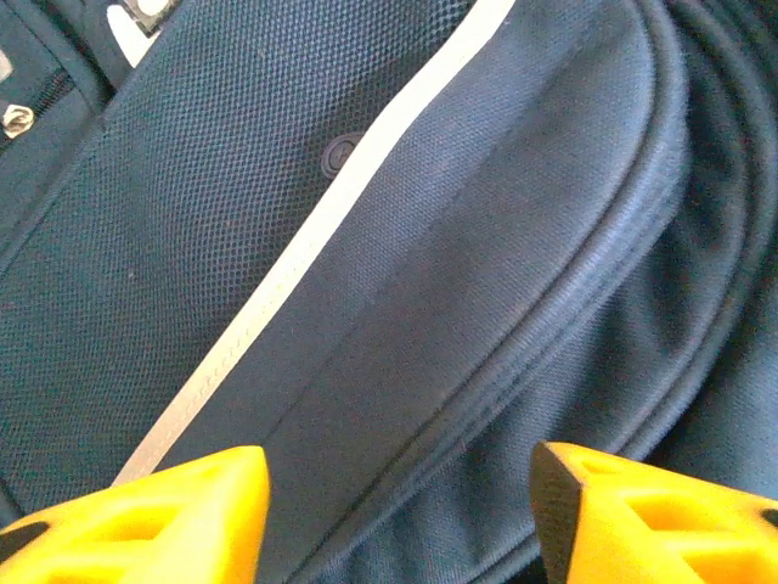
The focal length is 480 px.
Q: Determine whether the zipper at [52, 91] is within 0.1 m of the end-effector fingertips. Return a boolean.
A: false
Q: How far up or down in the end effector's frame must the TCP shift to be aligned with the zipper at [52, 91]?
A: 0.062 m up
